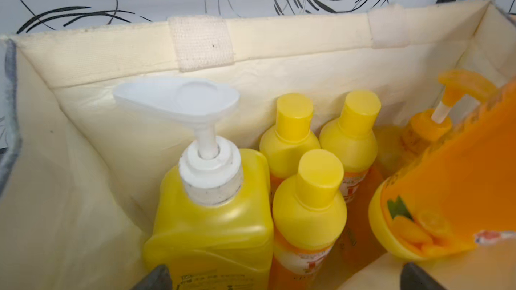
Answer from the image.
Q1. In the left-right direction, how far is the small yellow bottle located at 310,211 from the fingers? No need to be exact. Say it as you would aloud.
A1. Sixteen millimetres right

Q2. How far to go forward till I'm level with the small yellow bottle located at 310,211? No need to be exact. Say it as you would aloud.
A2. Fifty-seven millimetres

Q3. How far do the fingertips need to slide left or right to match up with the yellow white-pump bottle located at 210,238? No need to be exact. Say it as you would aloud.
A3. Forty-three millimetres left

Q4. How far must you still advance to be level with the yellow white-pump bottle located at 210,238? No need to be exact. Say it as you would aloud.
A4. Thirty-nine millimetres

